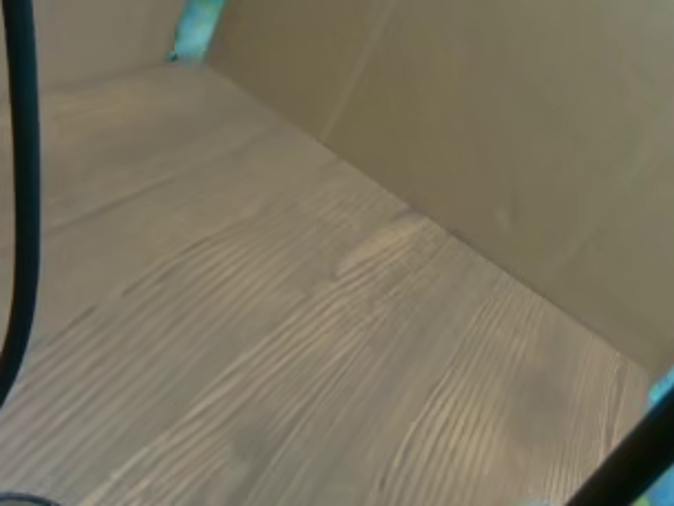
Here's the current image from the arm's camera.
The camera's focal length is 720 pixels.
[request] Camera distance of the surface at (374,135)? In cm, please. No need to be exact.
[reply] 102 centimetres
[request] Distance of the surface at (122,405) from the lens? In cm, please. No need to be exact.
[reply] 58 centimetres
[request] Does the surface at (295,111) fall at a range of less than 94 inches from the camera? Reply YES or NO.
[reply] YES
